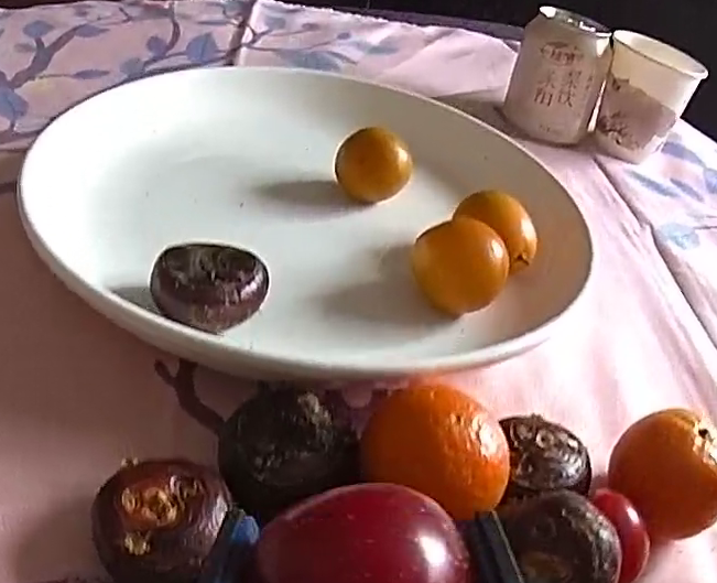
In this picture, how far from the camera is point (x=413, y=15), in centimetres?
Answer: I'd estimate 69.3 centimetres.
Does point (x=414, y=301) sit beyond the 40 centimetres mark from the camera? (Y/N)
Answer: N.
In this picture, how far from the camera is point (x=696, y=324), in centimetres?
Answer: Depth: 32.0 centimetres.
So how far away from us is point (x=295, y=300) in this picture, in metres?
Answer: Its depth is about 0.265 metres.
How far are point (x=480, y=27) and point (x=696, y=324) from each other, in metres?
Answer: Around 0.494 metres, point to point.
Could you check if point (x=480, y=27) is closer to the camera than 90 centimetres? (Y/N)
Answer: Y.
